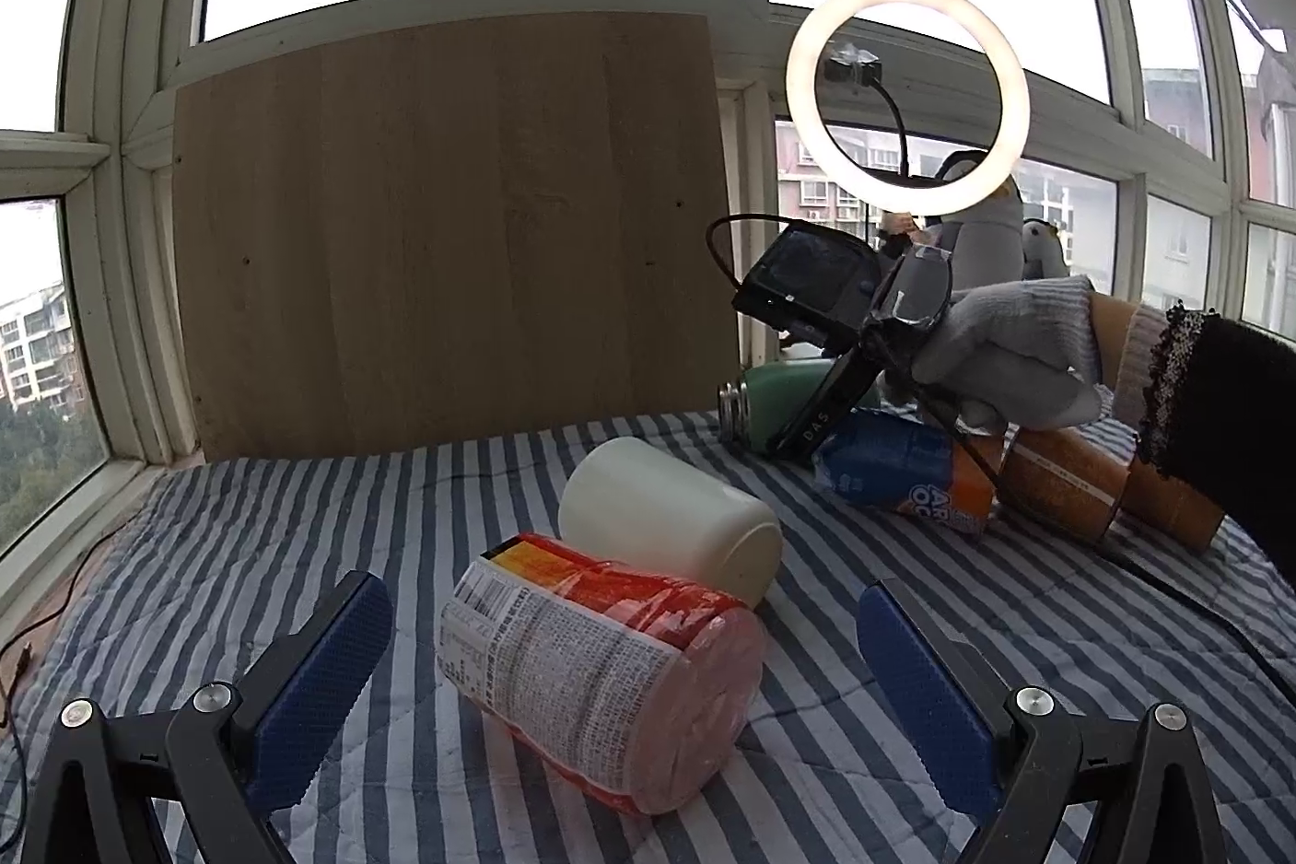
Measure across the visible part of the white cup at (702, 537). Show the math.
True span ≈ 11.4 cm
Endpoints: (570, 478), (776, 570)
Apparent span = √((776 − 570)² + (570 − 478)²) = 226 px
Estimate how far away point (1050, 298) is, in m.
0.247
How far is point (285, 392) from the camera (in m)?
0.471
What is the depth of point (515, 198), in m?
0.477
